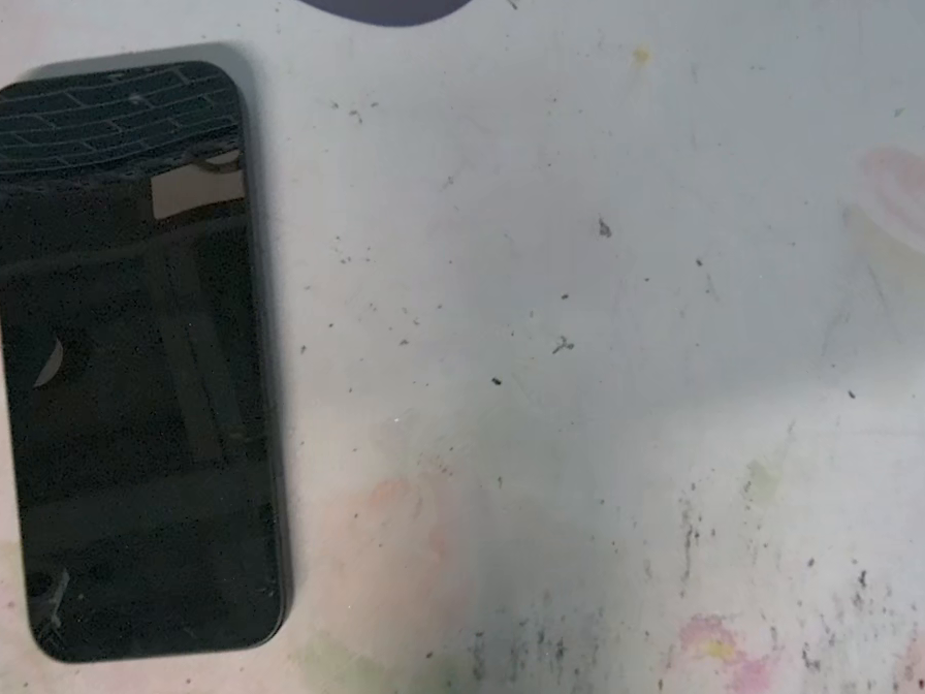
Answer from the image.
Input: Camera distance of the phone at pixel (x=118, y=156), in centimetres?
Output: about 19.1 cm
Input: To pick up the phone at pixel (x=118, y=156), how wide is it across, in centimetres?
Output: about 7.4 cm
